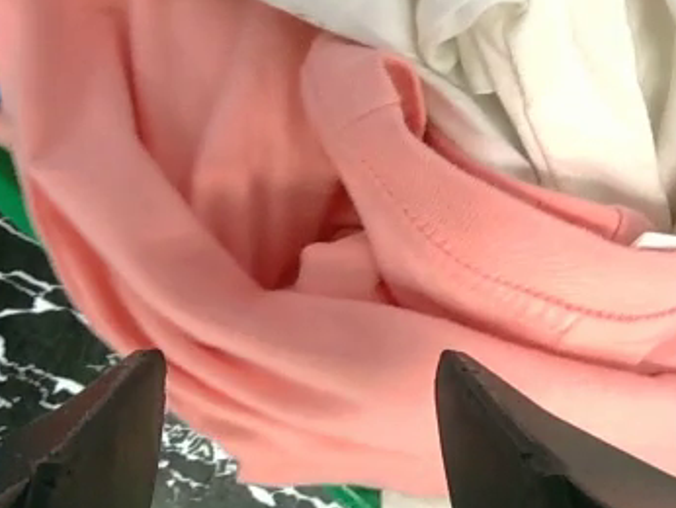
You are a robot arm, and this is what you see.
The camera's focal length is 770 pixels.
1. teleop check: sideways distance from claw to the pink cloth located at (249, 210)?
Left by 1.3 cm.
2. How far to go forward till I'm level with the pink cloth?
6.0 cm.
